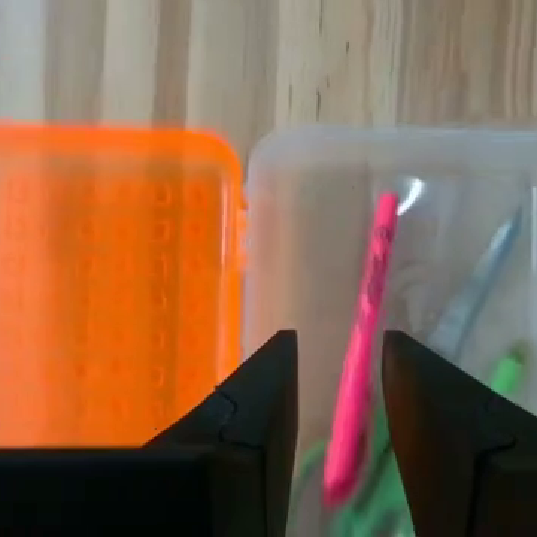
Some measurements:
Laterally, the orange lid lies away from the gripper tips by 4.7 inches left.
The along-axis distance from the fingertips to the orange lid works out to 4.3 inches.
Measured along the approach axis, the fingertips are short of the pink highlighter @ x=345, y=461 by 2.6 inches.
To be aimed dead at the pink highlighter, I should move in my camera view down.
